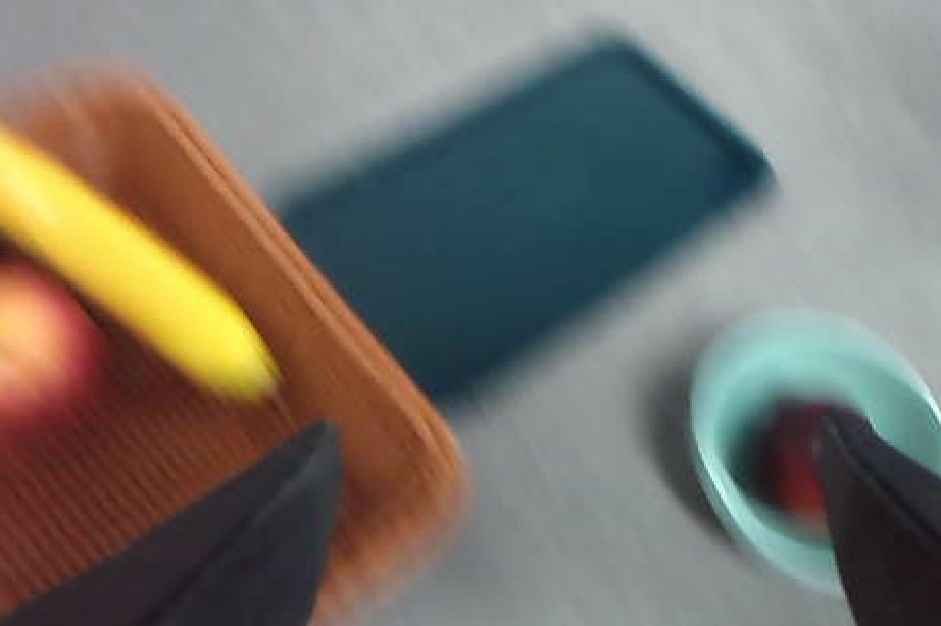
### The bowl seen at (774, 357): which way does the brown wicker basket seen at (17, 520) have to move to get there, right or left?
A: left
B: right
B

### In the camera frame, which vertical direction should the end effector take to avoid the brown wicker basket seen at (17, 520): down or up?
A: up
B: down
A

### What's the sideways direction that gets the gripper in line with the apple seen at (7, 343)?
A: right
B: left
B

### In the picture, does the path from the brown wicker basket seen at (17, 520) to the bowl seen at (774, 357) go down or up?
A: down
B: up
B

